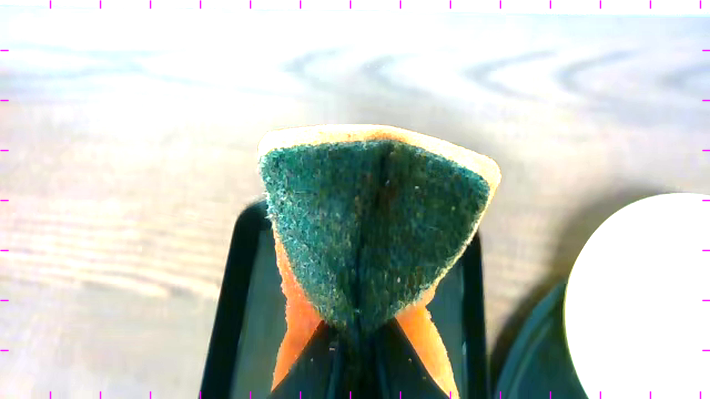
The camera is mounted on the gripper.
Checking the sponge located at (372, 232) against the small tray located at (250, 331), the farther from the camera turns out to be the small tray.
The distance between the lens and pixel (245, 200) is 333 millimeters.
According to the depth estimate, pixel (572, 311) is 252 millimeters from the camera.
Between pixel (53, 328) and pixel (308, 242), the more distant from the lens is pixel (53, 328).
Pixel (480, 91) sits 372 millimeters from the camera.
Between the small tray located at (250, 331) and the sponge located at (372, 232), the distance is 242 millimeters.
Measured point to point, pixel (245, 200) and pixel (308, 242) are 270 millimeters apart.
